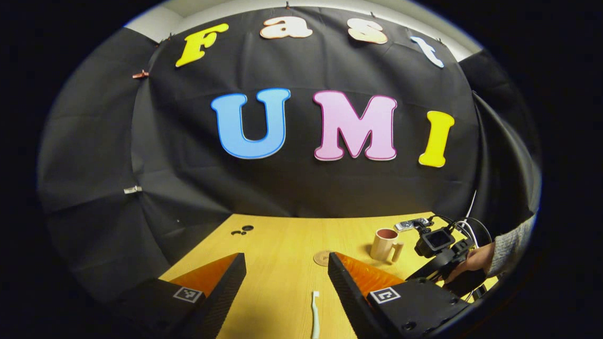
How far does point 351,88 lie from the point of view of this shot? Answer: About 604mm.
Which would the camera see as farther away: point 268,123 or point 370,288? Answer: point 268,123
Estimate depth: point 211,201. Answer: Looks like 740mm.
